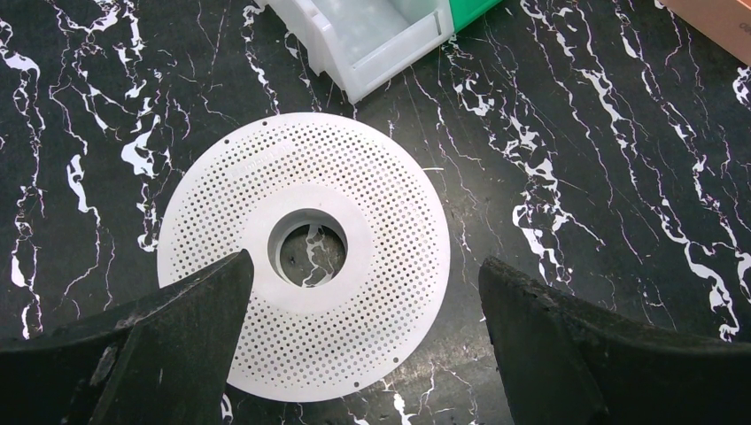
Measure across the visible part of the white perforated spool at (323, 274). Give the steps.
Actual size: about 19.7 cm
Edge pixels: (226, 136), (391, 370)
Apparent size = sqrt((391 - 226)^2 + (370 - 136)^2) = 286 px
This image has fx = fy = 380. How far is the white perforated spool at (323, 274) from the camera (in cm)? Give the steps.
Distance from the camera = focal length * actual size / apparent size = 380 * 19.7 / 286 = 26.2 cm
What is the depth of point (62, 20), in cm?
35.1
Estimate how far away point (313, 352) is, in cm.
24.8
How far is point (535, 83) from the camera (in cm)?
38.0
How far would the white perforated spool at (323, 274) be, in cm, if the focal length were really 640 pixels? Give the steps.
Distance from the camera = focal length * actual size / apparent size = 640 * 19.7 / 286 = 44.1 cm
